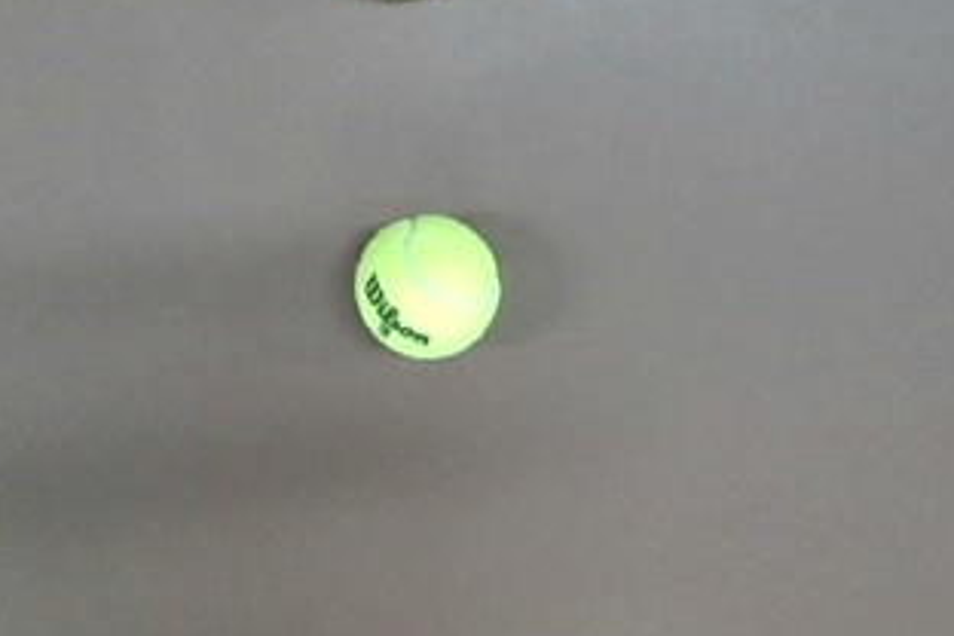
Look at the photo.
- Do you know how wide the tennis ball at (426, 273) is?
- Approximately 0.066 metres.
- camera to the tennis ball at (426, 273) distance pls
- Approximately 0.535 metres.
